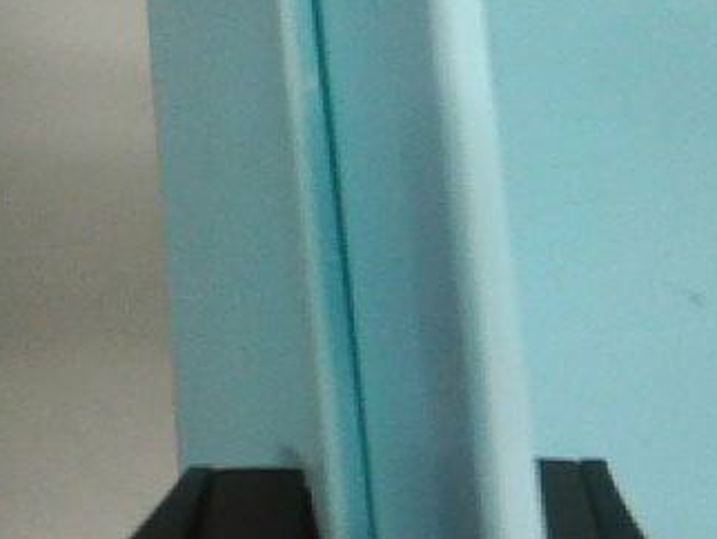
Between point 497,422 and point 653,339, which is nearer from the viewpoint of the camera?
point 497,422

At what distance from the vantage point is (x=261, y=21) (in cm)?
11.1

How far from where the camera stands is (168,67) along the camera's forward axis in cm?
18.9

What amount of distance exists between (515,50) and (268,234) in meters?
0.092

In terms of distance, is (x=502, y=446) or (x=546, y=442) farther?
(x=546, y=442)

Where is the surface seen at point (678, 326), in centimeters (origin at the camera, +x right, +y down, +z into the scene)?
(5.5, 1.0, 19.1)

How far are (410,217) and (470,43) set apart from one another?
15mm

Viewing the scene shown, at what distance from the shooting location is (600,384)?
184 millimetres

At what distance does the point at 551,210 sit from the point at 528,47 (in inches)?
1.18

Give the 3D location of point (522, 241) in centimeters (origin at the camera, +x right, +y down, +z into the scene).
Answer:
(2.7, -0.5, 18.3)

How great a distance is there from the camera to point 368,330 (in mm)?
97

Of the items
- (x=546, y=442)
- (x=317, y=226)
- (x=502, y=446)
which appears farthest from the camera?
(x=546, y=442)

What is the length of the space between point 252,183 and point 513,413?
4.7 cm

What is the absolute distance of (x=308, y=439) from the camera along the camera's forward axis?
0.340 feet

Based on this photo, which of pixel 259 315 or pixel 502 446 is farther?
pixel 259 315

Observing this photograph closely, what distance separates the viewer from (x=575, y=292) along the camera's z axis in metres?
0.186

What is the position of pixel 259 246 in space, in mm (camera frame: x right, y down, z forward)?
(-10, -2, 117)

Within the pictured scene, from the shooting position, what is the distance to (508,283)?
3.27 inches

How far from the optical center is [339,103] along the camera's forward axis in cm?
10.3

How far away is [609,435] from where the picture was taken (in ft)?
0.595

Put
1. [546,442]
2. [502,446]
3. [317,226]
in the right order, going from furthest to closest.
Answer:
1. [546,442]
2. [317,226]
3. [502,446]

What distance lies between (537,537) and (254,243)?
0.169 ft

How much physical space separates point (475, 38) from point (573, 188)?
10.5 centimetres
